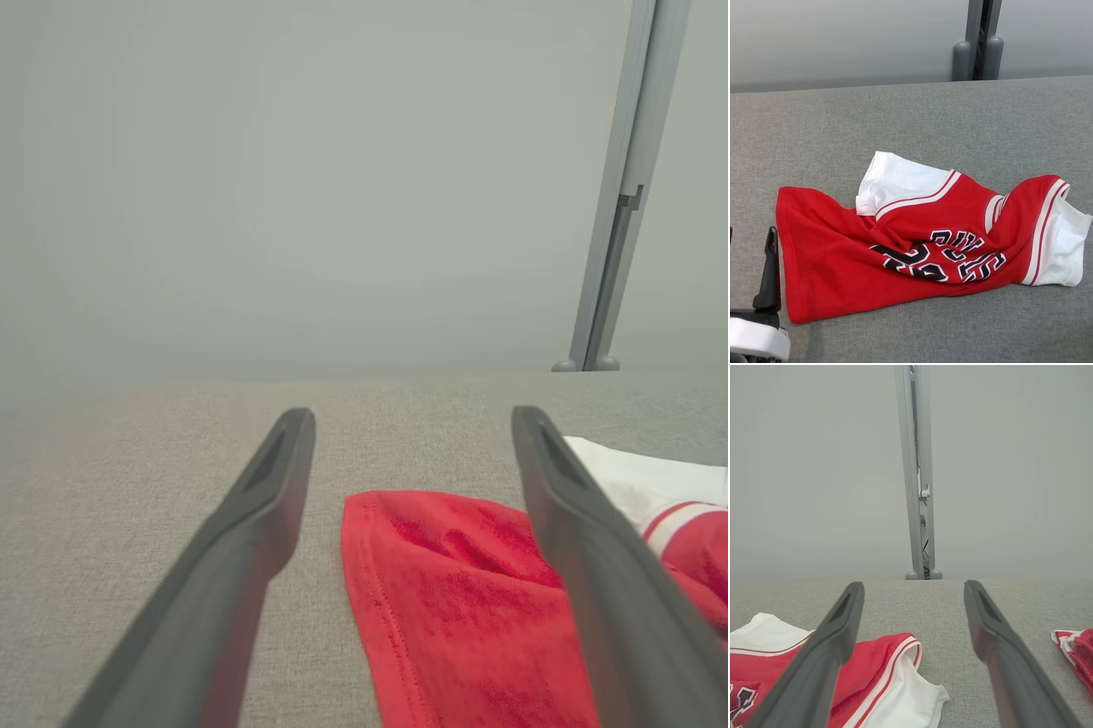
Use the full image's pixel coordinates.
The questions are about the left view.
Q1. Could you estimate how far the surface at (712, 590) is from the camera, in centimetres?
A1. 18.4

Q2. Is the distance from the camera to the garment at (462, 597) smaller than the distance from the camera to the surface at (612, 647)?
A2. No.

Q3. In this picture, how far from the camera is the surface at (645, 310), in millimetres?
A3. 734

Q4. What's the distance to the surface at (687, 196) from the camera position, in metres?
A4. 0.656

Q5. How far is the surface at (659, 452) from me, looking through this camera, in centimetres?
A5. 32.7

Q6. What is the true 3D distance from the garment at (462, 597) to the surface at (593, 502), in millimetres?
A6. 152

